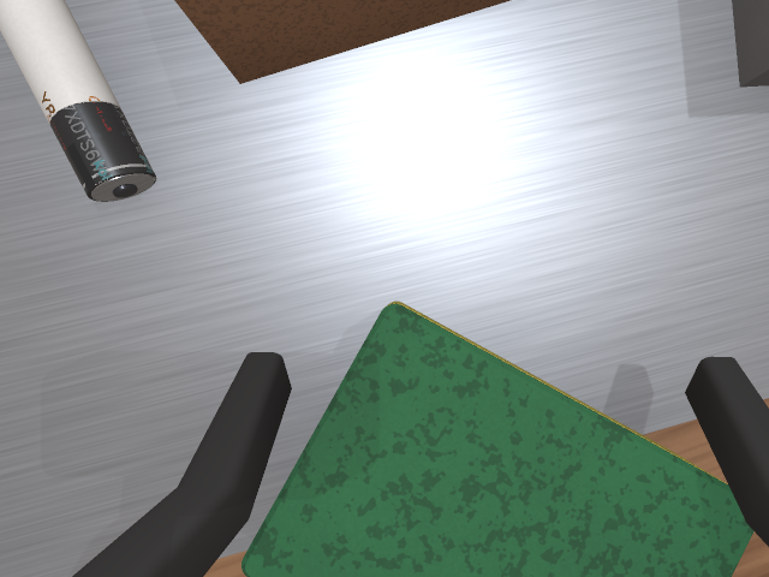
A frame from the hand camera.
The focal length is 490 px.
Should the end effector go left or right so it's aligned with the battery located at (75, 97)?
Left
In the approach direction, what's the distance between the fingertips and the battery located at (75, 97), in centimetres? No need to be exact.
3 centimetres
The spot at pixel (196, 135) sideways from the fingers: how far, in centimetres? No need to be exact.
7 centimetres left
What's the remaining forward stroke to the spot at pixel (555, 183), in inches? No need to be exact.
2 inches
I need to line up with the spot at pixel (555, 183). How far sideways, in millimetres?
19 millimetres right
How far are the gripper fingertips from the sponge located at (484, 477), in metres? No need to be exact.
0.02 metres
